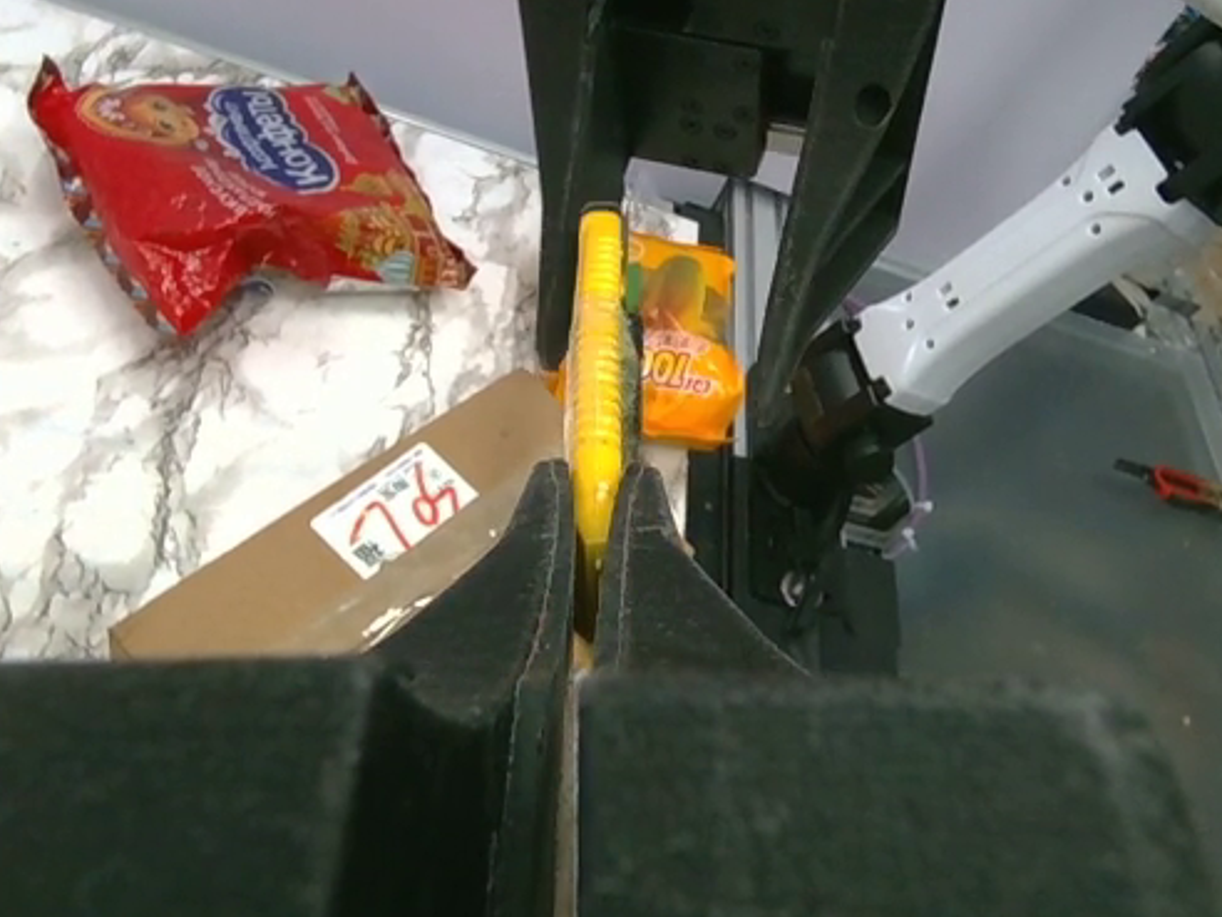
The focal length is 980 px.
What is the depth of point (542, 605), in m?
0.09
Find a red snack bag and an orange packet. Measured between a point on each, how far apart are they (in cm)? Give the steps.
Red snack bag: pixel (239, 190), depth: about 58.6 cm
Orange packet: pixel (689, 339), depth: about 66.0 cm
Offset in the image plane: about 28.9 cm
Depth offset = 66.0 - 58.6 = 7.4 cm
Total distance = sqrt(offset in the image plane^2 + depth offset^2) = sqrt(28.9^2 + 7.4^2) = 29.8 cm
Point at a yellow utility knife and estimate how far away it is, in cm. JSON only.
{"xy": [597, 339], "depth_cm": 17.2}
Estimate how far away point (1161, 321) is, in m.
1.01
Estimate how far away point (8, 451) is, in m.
0.52
